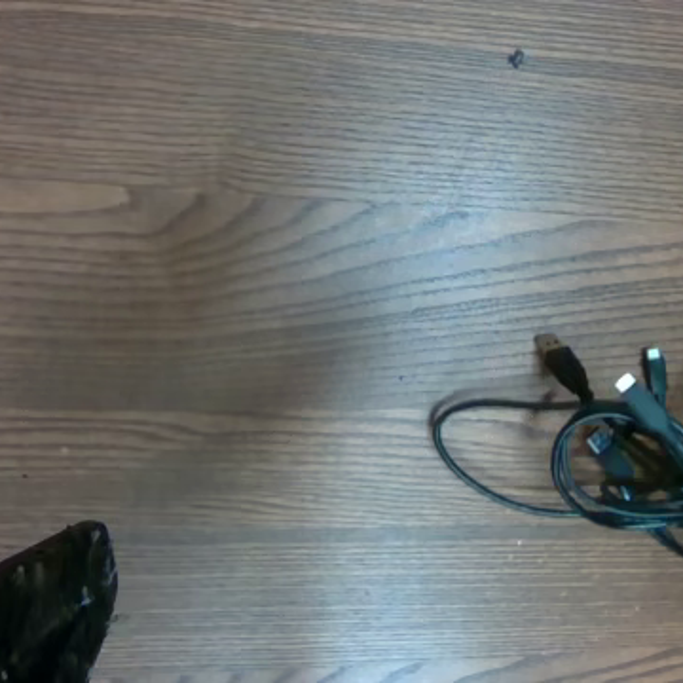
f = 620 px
left or right from the gripper to the black plug seen at (x=560, y=359) = Right
forward distance from the jaw tips along the tool axis to the black plug seen at (x=560, y=359) = 265 mm
